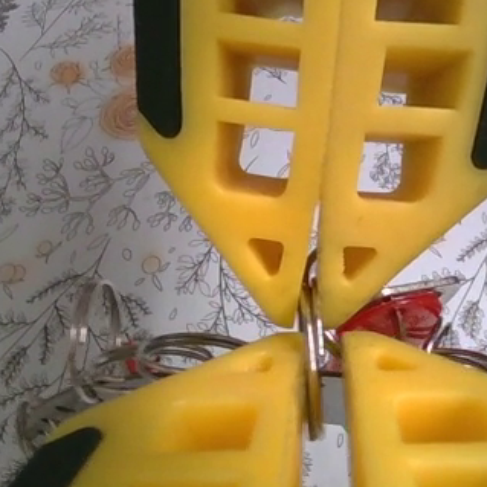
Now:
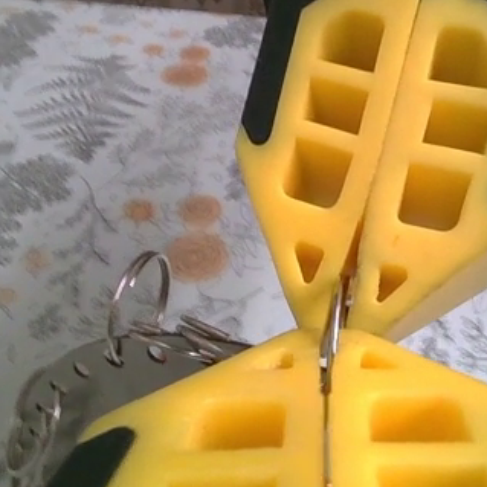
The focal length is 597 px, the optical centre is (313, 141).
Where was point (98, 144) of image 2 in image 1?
[9, 8]
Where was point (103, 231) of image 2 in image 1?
[34, 103]
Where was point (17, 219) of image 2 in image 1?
out of view
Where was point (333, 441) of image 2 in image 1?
on the gripper
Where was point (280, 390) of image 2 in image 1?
on the gripper
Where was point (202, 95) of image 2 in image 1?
out of view
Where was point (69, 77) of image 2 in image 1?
out of view
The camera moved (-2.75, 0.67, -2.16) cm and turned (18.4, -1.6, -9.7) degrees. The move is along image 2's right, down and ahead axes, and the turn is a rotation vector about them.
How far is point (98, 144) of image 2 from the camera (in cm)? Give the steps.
Same point in image 1: (9, 8)
Lens distortion: small
Without the rotation = (9, 8) rotated by (-18.4, 1.6, 9.7) degrees = (48, 156)
Shift in x = 48 − 98 = -50 px
Pixels from centre = 48 − 313 = -265 px
Depth = (focal length × move right − pixels from centre × move ahead) ÷ shift = (597 × (-2.75) − (-265) × (-2.16)) ÷ (-50) = (-1641.75 − 572.4) ÷ (-50) = -2214.15 ÷ (-50) = 44.3 cm
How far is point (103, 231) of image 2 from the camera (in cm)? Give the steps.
Same point in image 1: (34, 103)
Lens distortion: small
Without the rotation = (34, 103) rotated by (-18.4, 1.6, 9.7) degrees = (43, 250)
Shift in x = 43 − 103 = -60 px
Pixels from centre = 43 − 313 = -270 px
Depth = (focal length × move right − pixels from centre × move ahead) ÷ shift = (597 × (-2.75) − (-270) × (-2.16)) ÷ (-60) = (-1641.75 − 583.2) ÷ (-60) = -2224.95 ÷ (-60) = 37.1 cm
